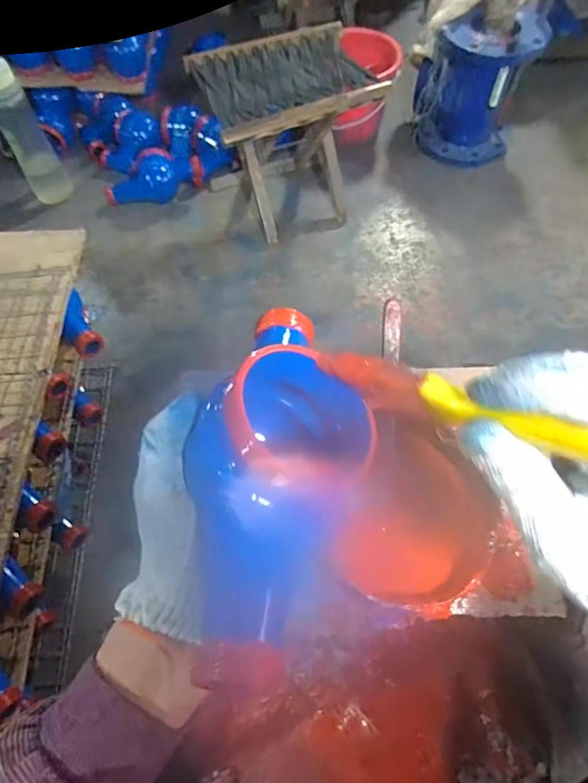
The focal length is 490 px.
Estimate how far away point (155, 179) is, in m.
1.04
